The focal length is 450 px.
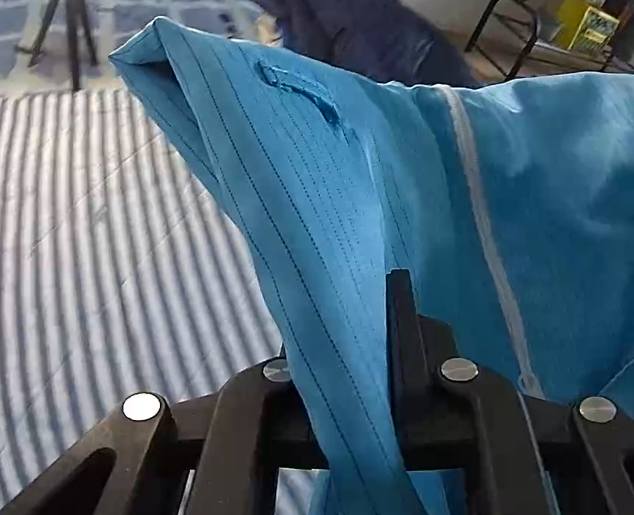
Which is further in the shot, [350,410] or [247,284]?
[247,284]

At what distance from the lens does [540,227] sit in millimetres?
158

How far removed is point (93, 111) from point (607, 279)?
2.023 feet

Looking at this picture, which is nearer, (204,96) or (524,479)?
(524,479)

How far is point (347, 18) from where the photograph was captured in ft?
1.739

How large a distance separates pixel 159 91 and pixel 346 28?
500 mm

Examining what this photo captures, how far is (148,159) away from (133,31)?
356 millimetres

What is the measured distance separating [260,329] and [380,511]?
0.390m

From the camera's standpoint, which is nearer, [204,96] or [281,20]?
[204,96]

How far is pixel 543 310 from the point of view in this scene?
154mm

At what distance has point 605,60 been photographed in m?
2.188

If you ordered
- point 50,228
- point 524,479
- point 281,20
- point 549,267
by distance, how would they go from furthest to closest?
point 281,20 → point 50,228 → point 549,267 → point 524,479

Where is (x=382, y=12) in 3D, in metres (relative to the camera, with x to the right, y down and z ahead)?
(0.092, -0.356, 0.591)

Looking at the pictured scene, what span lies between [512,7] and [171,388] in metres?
2.320

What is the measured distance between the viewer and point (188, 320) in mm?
431

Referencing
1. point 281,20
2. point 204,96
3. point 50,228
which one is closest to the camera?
point 204,96

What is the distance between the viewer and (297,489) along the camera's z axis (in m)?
0.363

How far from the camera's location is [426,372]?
8.0 cm

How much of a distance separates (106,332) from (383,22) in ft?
1.745

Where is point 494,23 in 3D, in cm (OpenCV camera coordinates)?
(93.5, -121.6, 203.3)

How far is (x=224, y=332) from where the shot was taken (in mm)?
435

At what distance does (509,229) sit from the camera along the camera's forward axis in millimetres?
157

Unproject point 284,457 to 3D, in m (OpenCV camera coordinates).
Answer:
(-0.006, 0.035, 0.073)
